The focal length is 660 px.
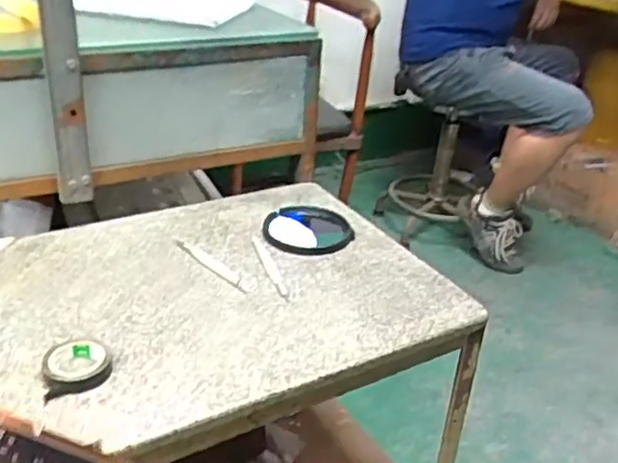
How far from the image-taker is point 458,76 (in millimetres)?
1861

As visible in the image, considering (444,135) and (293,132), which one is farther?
(444,135)

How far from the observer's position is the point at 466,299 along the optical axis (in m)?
0.81

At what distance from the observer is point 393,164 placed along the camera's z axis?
2.79 meters

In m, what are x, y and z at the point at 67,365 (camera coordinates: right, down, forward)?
(-0.235, 0.131, 0.642)

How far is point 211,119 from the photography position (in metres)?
0.97

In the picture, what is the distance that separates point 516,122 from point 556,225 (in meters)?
0.63

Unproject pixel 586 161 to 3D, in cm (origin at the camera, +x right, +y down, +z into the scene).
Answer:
(98.6, -25.0, 234.6)

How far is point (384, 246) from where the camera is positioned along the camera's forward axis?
0.92 meters

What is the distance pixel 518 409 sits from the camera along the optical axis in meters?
1.38

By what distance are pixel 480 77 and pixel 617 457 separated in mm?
1032

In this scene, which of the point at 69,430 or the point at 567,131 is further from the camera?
the point at 567,131

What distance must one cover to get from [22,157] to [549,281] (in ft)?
5.04

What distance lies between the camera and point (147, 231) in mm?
882

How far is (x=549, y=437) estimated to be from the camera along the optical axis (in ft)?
4.35

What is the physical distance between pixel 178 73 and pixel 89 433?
1.638 feet

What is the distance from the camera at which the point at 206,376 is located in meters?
0.66

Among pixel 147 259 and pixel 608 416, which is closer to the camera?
pixel 147 259

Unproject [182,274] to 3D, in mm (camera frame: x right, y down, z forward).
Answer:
(-155, 53, 802)

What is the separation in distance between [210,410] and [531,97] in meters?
1.42

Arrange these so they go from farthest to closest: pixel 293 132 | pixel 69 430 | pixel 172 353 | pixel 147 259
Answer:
pixel 293 132 > pixel 147 259 > pixel 172 353 > pixel 69 430

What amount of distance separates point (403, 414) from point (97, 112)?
0.79 m

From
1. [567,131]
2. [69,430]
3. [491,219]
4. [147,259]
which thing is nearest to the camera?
[69,430]
